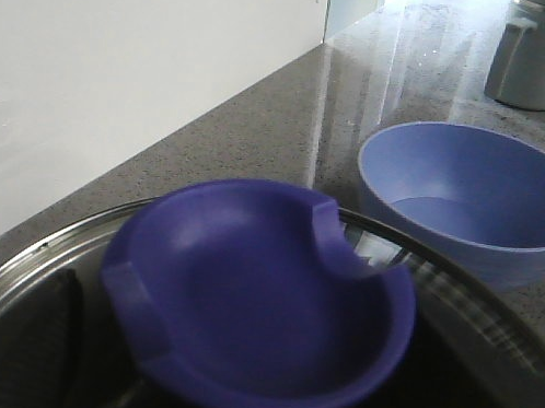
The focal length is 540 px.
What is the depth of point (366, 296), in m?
0.103
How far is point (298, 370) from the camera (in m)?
0.096
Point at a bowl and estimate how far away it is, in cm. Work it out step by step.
Location: (250, 310)
Edge pixels: (101, 274), (411, 325)
Apparent size = √((411 - 101)² + (325 - 274)²) = 314 px
Physical size ≈ 5.9 cm
Distance from the camera = focal length · physical size / apparent size = 540 · 5.9 / 314 = 10.1 cm
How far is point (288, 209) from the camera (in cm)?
12.1
